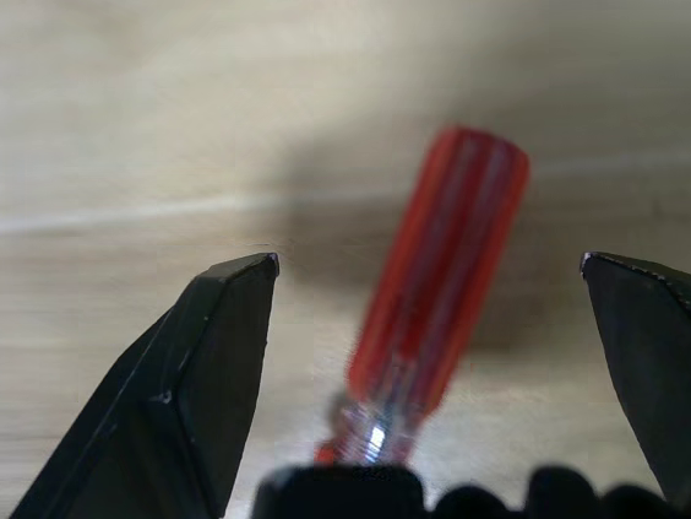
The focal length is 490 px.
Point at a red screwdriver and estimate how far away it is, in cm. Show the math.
Position in the image: (447, 247)
Endpoints: (377, 287), (473, 323)
Apparent span = √((473 − 377)² + (323 − 287)²) = 103 px
Real span ≈ 2.2 cm
Depth = focal length × real span ÷ apparent span = 490 × 2.2 ÷ 103 = 10.5 cm
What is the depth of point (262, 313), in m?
0.096
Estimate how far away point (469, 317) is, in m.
0.104
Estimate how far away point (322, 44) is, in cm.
12.4
